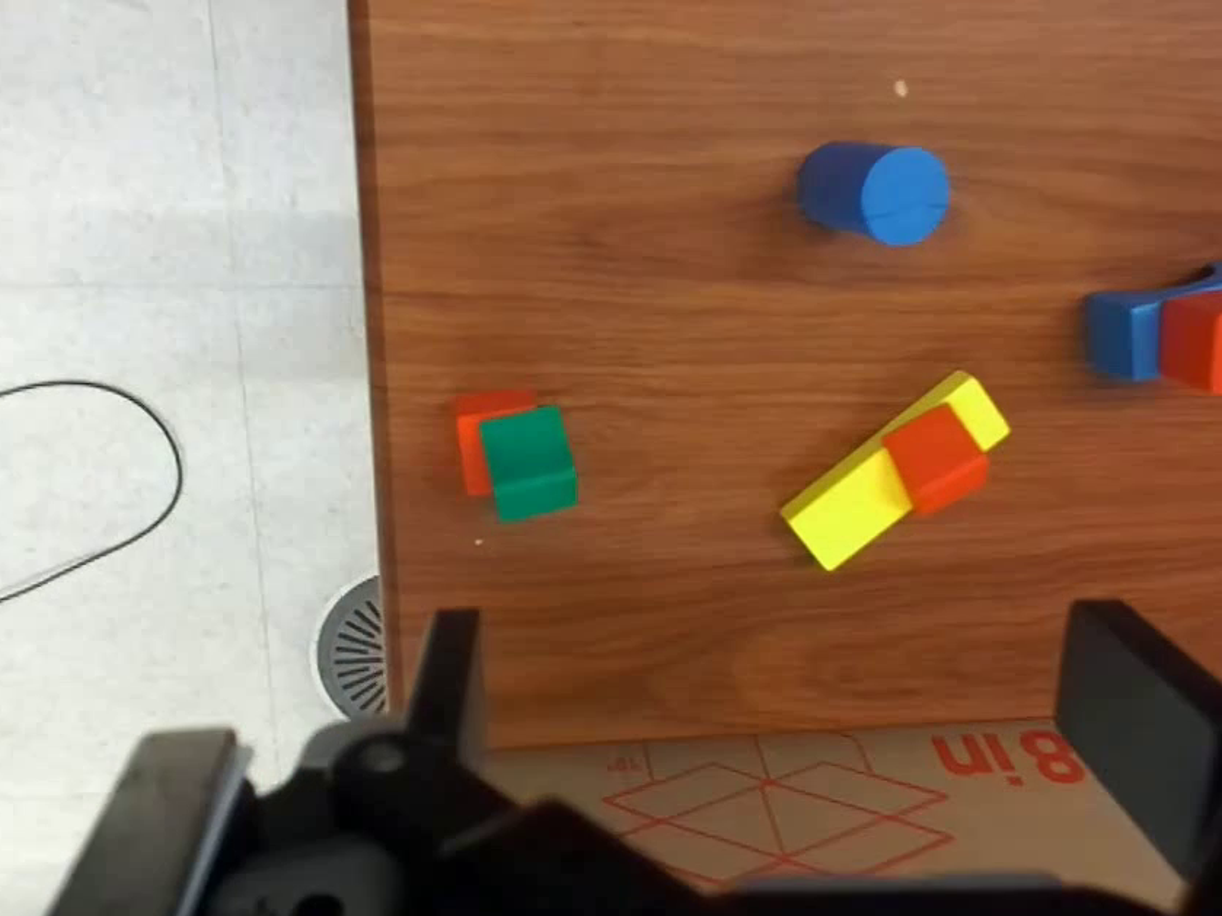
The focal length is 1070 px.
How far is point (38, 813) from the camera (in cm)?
125.5
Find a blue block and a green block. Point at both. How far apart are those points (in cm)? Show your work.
Blue block: pixel (870, 187), depth: about 33.1 cm
Green block: pixel (527, 441), depth: about 37.4 cm
Gap across the image: about 13.3 cm
Depth gap = 37.4 - 33.1 = 4.3 cm
Straight-line distance = sqrt(gap across the image^2 + depth gap^2) = sqrt(13.3^2 + 4.3^2) = 14.0 cm
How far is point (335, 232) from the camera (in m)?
1.073
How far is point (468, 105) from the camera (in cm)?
36.5
